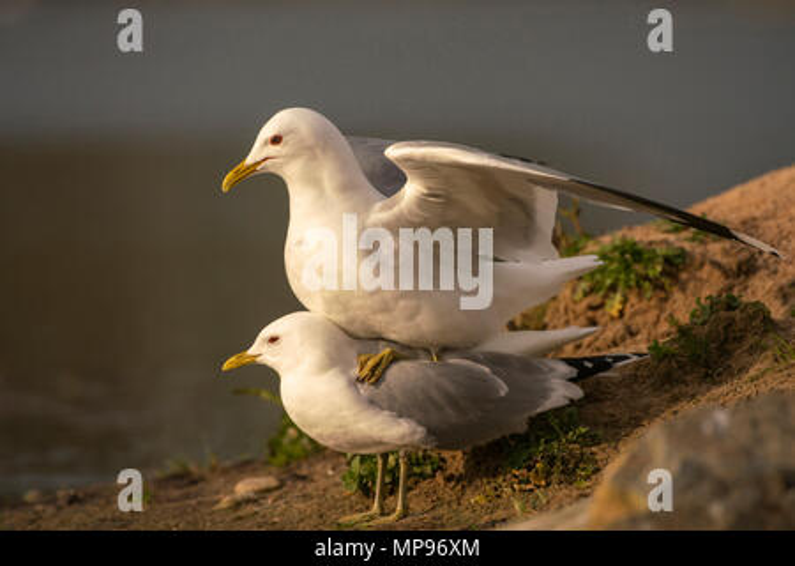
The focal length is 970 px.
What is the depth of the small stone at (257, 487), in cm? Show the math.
Endpoints: (233, 488), (281, 481)
Actual size ≈ 23.5 cm
Size in pixels = √((281 − 233)² + (488 − 481)²) = 49 px
Distance = focal length × actual size ÷ size in pixels = 970 × 23.5 ÷ 49 = 465.2 cm
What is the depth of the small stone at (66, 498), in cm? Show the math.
Endpoints: (56, 498), (80, 497)
Actual size ≈ 13.1 cm
Size in pixels = √((80 − 56)² + (498 − 497)²) = 24 px
Distance = focal length × actual size ÷ size in pixels = 970 × 13.1 ÷ 24 = 529.5 cm
